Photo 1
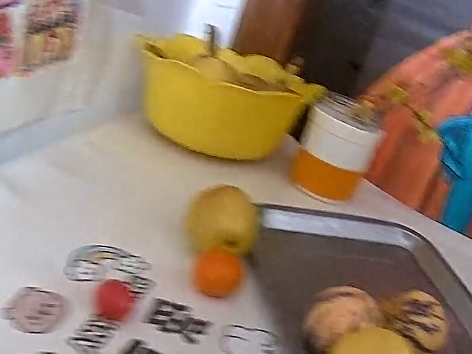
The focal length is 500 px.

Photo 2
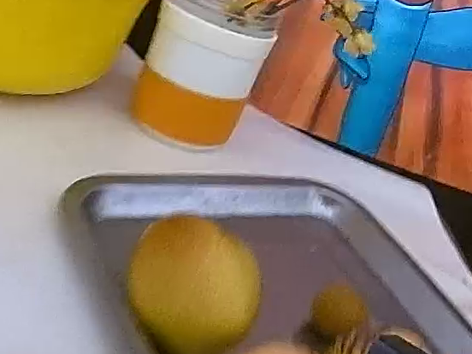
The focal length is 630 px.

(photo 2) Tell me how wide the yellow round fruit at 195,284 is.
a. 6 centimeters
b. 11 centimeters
a.

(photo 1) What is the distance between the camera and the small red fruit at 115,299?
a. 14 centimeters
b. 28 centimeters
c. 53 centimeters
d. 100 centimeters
b.

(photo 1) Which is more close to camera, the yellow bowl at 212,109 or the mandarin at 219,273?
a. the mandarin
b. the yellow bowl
a.

